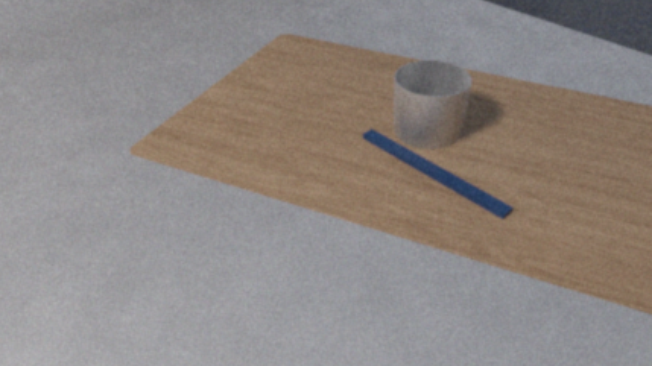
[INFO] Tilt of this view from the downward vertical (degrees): 52°
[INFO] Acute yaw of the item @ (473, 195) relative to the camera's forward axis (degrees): 40°
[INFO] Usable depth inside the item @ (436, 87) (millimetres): 63 mm
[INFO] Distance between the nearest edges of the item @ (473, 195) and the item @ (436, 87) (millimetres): 12 mm
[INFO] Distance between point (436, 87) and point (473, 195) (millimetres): 167 mm
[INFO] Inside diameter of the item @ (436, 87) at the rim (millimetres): 80 mm
